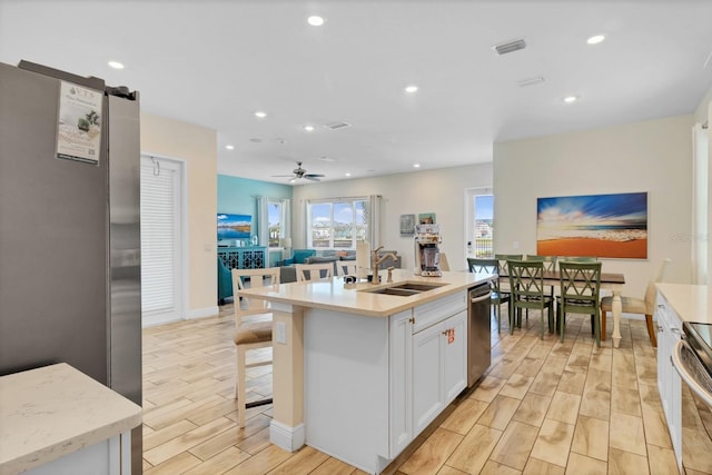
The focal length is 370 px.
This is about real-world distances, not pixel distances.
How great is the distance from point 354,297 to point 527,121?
418 centimetres

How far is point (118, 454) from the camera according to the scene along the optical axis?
705mm

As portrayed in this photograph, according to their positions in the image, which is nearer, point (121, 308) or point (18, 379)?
point (18, 379)

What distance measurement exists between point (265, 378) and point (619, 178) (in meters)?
5.44

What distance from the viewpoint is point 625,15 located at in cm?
256

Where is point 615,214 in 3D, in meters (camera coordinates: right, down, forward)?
(3.76, -0.34, 5.30)

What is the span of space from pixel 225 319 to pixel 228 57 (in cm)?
359

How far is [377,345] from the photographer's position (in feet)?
6.15

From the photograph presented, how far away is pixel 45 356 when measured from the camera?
892 mm

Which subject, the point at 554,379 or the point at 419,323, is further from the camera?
the point at 554,379

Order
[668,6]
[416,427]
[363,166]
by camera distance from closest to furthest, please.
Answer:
[416,427]
[668,6]
[363,166]

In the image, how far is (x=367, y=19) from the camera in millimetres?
2607

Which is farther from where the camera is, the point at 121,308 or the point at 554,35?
the point at 554,35

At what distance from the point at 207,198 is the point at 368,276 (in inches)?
140

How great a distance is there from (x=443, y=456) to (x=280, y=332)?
3.81 feet

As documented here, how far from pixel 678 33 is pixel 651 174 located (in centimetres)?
283

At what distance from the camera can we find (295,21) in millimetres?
2645

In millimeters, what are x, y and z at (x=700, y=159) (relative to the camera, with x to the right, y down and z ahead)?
(4155, -940, 4422)

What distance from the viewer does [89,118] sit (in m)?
0.96

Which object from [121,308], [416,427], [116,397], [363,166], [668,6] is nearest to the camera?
[116,397]

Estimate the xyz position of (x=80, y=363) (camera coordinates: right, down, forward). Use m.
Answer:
(-0.72, 0.33, 0.95)

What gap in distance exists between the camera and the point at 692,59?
10.7 feet

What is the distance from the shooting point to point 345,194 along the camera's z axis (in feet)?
34.3
